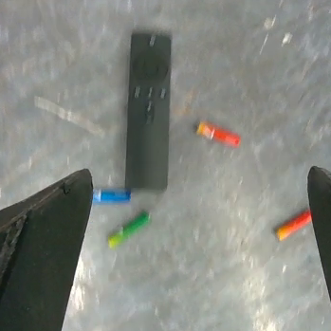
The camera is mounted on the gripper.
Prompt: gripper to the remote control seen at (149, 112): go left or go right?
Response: For the remote control seen at (149, 112), it's left.

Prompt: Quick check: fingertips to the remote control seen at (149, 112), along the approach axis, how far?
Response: Something like 156 mm.

